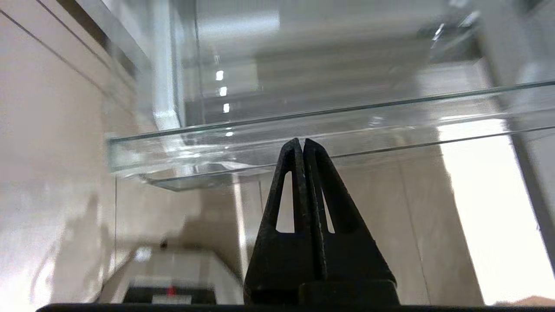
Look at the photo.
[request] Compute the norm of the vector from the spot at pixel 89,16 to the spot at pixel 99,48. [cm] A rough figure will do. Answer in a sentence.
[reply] As the crow flies, the spot at pixel 89,16 to the spot at pixel 99,48 is 7 cm.
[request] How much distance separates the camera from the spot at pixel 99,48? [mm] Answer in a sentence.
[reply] In camera coordinates, the spot at pixel 99,48 has a depth of 456 mm.
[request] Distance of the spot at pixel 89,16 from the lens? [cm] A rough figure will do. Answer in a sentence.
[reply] The camera sees the spot at pixel 89,16 at a depth of 39 cm.
